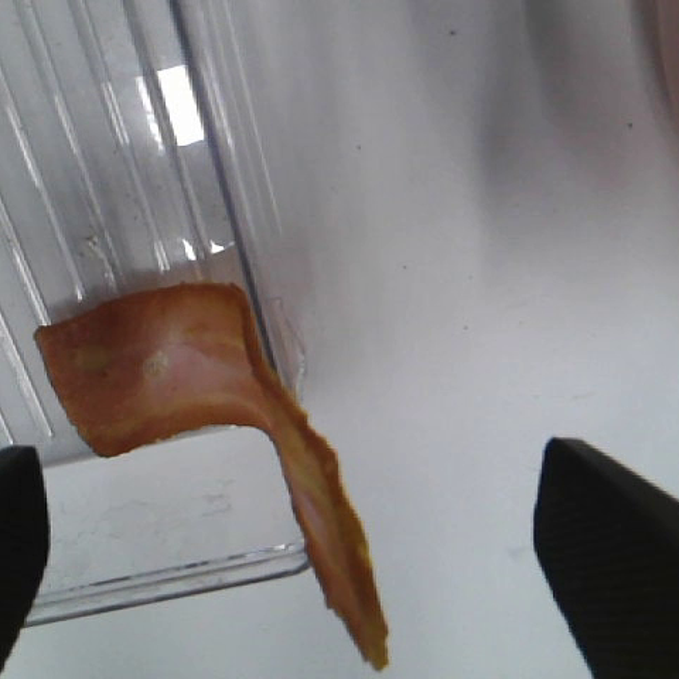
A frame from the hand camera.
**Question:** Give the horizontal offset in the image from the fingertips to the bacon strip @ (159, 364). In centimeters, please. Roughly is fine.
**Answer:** Left 3 cm

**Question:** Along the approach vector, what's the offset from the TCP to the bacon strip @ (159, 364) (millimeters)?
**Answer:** 60 mm

